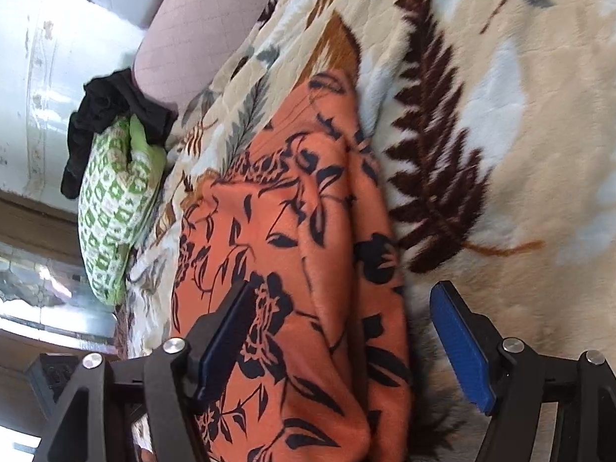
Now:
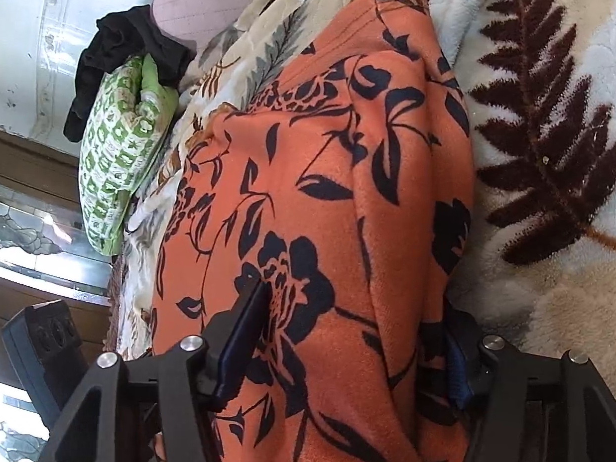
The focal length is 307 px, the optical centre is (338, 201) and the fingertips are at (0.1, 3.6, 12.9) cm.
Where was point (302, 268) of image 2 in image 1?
[274, 291]
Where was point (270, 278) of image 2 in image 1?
[256, 299]
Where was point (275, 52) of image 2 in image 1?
[246, 118]
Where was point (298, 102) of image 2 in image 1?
[263, 174]
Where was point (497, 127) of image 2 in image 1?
[402, 177]
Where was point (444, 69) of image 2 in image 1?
[361, 140]
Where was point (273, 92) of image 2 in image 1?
[246, 161]
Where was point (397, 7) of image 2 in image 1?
[324, 94]
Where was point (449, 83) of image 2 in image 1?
[365, 150]
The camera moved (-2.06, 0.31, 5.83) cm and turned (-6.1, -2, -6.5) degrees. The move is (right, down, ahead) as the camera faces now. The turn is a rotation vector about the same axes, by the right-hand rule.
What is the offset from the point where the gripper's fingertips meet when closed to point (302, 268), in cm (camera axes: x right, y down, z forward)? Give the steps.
Same point in image 1: (274, 291)
Lens distortion: too large to triangulate
Depth ≈ 8.9 cm
Right of the camera = (x − centre x) × depth ÷ focal length = (302 − 338) × 8.9 ÷ 307 = -1.0 cm
Down from the camera = (y − centre y) × depth ÷ focal length = (268 − 201) × 8.9 ÷ 307 = 1.9 cm
Offset = (right, down, depth) − fingertips = (-1.0, 1.9, 8.9) − (0.1, 3.6, 12.9) = (-1.1, -1.7, -4.0) cm
Between the fingers? no
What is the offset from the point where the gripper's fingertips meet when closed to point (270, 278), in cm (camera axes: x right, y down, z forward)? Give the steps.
Same point in image 1: (256, 299)
Lens distortion: too large to triangulate
Depth ≈ 11.1 cm
Right of the camera ≈ -2.6 cm
Down from the camera ≈ 2.9 cm
Offset = (right, down, depth) − fingertips = (-2.6, 2.9, 11.1) − (0.1, 3.6, 12.9) = (-2.7, -0.7, -1.8) cm
Between the fingers? maybe
